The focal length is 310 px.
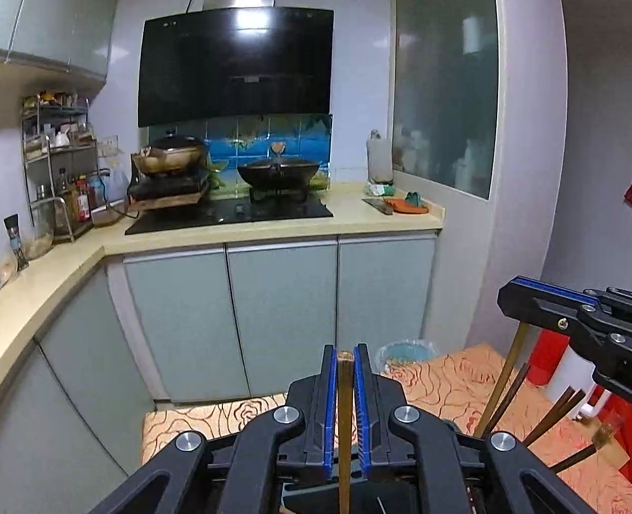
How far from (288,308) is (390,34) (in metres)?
1.39

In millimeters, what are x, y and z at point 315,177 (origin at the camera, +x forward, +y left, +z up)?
(1460, 7, 382)

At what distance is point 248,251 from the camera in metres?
0.96

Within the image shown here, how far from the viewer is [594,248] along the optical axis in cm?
143.2

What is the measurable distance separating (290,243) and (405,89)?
0.91 meters

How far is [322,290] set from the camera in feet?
3.51

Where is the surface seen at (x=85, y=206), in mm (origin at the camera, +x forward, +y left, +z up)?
(1015, 961, 226)

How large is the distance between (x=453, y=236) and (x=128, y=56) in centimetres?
164.2

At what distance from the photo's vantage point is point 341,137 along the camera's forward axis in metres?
1.42

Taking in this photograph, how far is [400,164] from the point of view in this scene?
138.0 cm

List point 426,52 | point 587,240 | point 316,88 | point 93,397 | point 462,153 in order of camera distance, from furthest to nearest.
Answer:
point 587,240
point 316,88
point 426,52
point 462,153
point 93,397

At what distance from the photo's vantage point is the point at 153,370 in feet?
3.48

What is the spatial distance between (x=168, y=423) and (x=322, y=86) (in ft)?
4.33

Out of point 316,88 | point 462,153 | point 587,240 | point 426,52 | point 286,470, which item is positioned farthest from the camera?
point 587,240

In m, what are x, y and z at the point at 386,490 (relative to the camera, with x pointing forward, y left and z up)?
(0.197, -0.054, -0.191)

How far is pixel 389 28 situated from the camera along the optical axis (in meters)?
1.23

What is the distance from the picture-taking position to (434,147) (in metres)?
1.08

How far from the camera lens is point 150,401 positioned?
108.0 cm

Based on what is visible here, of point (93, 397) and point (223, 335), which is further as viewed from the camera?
point (223, 335)

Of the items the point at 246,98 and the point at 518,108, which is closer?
the point at 518,108

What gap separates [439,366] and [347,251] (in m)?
0.58

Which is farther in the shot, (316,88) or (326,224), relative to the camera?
(316,88)

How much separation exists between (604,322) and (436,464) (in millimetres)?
92
